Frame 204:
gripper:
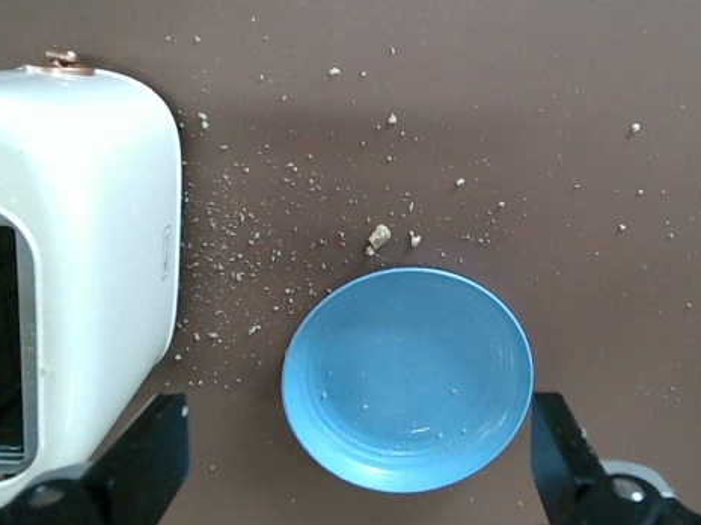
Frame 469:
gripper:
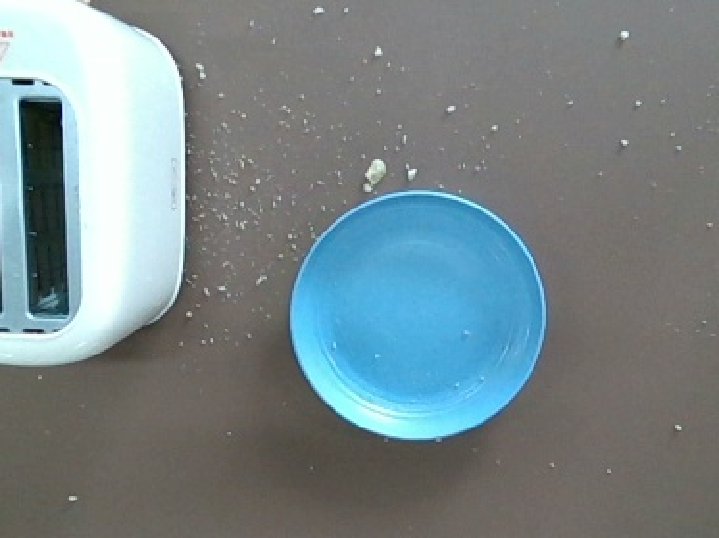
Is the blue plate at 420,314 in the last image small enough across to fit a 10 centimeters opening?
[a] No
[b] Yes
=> a
